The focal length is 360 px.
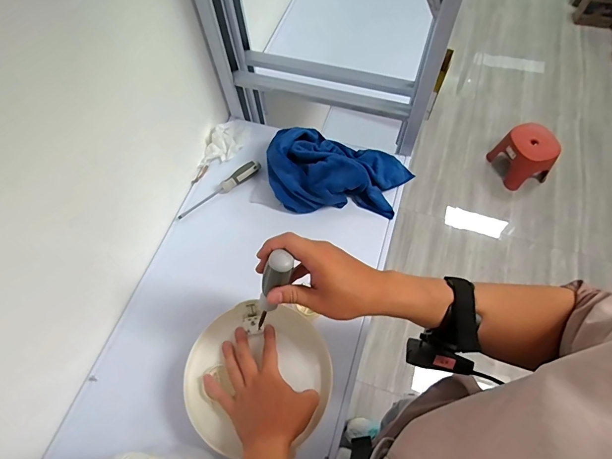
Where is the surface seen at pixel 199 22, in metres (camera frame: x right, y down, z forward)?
(-0.182, -0.354, 0.617)

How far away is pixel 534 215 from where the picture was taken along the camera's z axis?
1835 millimetres

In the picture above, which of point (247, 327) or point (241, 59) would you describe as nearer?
point (247, 327)

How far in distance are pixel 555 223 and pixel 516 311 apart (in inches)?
69.60

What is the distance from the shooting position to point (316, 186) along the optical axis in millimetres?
656

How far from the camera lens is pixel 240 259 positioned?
0.70 metres

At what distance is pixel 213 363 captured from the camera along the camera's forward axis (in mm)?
538

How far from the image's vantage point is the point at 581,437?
206 millimetres

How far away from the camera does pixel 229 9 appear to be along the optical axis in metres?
0.64

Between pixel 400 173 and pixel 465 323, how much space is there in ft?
1.28

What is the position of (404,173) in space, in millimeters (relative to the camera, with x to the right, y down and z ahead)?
(194, -110, 713)

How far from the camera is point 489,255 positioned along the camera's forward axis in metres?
1.72

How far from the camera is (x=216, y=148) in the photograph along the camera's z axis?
2.450ft

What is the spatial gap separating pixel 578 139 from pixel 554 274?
31.75 inches

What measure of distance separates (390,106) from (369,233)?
0.24 meters

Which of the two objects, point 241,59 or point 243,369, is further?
point 241,59

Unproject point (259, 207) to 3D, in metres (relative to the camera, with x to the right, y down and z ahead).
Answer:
(-0.092, -0.042, 0.707)

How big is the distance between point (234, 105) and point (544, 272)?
64.14 inches

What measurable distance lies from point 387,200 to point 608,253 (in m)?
1.62

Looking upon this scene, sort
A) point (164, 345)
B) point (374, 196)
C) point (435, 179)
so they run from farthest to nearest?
point (435, 179)
point (374, 196)
point (164, 345)

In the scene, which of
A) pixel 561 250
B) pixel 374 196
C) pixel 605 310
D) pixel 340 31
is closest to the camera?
pixel 605 310

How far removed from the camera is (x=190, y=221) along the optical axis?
699 millimetres

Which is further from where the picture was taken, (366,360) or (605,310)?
(366,360)
